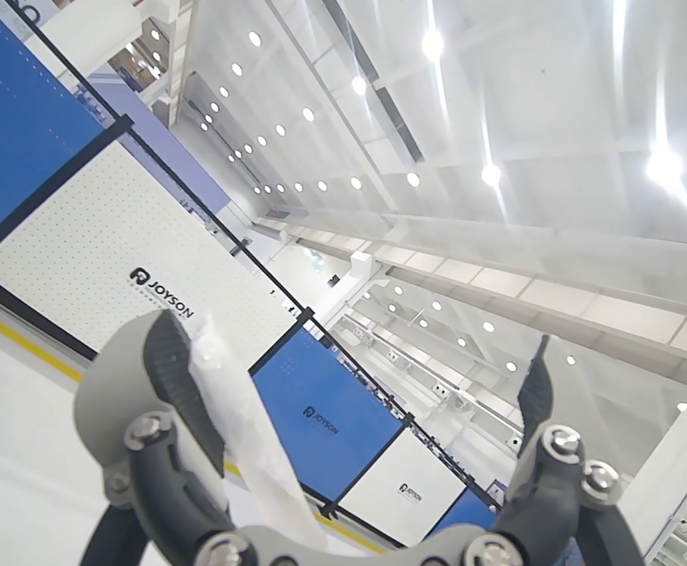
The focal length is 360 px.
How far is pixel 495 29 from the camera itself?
5.490m

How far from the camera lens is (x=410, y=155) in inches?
309.45

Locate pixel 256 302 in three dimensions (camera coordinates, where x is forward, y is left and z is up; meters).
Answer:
(2.414, 0.570, -0.130)

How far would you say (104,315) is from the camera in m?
2.056

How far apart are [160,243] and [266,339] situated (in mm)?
885

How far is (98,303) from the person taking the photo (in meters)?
2.031

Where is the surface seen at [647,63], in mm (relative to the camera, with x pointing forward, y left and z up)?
(4518, -3940, 2889)

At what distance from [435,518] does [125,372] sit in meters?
4.402

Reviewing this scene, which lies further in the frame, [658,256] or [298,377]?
[658,256]

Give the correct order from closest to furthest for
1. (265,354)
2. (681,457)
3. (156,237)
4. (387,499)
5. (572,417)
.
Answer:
1. (572,417)
2. (156,237)
3. (265,354)
4. (387,499)
5. (681,457)

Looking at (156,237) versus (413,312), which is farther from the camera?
(413,312)

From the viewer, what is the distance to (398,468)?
3.223m

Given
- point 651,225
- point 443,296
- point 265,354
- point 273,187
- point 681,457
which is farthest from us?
point 273,187

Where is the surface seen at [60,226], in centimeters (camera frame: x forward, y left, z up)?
(189.8, 145.0, 28.9)

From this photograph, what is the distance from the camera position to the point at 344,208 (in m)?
9.554

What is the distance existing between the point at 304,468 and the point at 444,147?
6466 mm

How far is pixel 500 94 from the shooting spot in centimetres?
598.6

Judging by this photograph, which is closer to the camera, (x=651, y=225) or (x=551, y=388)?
(x=551, y=388)

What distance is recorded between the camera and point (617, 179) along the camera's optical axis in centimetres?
544.3

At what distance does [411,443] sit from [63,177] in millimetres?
3181

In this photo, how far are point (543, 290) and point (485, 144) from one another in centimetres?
292.2

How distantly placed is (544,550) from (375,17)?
26.809 ft

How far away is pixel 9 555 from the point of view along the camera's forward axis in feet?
3.129
